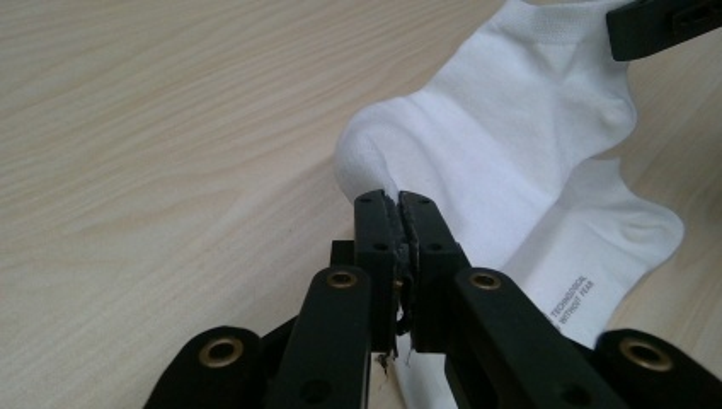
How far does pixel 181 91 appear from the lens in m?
0.211

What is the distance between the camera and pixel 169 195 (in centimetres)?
17.5

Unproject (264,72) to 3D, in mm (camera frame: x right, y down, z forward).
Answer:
(-60, -83, 231)

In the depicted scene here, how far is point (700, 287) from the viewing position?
19.4 cm

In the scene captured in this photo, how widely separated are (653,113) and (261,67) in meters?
0.283

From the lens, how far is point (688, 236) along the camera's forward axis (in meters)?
0.212

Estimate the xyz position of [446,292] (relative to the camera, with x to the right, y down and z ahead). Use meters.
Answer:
(0.018, 0.018, 0.076)

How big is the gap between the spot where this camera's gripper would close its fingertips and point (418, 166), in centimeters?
3.0

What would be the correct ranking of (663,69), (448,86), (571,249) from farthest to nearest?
1. (663,69)
2. (571,249)
3. (448,86)

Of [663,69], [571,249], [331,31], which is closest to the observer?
[571,249]

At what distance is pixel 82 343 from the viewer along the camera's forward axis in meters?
0.137

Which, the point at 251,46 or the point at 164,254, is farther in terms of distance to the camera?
the point at 251,46

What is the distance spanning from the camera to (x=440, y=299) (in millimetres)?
79

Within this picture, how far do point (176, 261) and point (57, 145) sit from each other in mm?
90

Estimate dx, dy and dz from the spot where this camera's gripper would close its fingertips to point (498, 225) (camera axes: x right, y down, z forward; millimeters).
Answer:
(43, 1, 27)

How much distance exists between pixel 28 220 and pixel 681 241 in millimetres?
330

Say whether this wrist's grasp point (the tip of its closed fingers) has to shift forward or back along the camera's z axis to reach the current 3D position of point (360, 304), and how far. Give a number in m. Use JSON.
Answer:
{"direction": "back", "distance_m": 0.048}

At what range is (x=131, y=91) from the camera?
205 millimetres

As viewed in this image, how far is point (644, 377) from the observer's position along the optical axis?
0.175 feet

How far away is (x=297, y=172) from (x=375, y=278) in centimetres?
12.5

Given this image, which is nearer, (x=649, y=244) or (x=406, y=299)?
(x=406, y=299)

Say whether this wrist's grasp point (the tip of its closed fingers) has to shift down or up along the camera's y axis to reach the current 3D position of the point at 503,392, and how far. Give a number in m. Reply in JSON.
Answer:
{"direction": "down", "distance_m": 0.020}

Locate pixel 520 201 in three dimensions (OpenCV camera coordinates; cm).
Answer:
(6.6, -0.1, 15.4)

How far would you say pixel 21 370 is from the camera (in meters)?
0.130

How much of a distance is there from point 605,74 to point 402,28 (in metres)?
0.156

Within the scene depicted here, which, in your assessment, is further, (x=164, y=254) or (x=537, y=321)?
(x=164, y=254)

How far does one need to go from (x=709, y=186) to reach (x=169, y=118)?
1.093 ft
